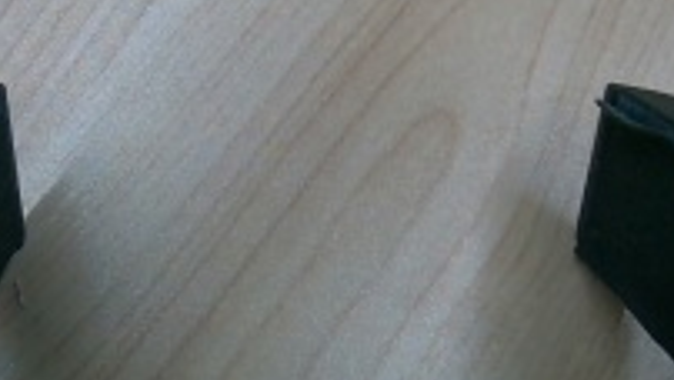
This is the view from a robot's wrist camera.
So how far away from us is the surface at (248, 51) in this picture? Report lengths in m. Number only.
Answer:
0.114
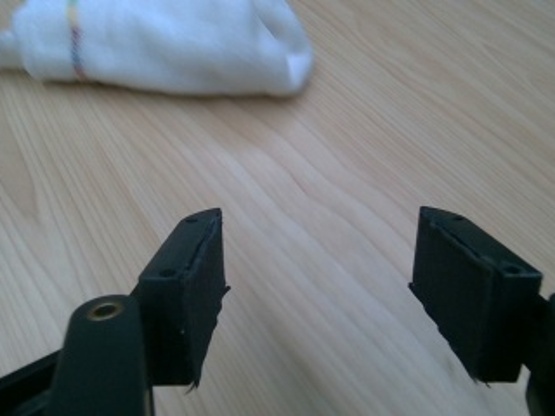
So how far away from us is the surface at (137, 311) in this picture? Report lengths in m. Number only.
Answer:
0.067
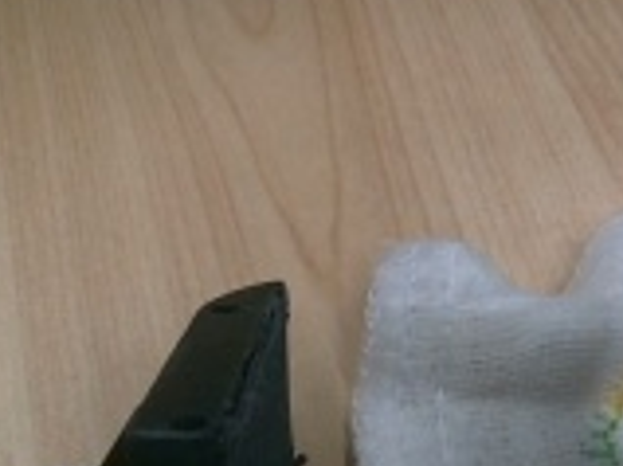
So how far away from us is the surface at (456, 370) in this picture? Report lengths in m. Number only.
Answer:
0.119
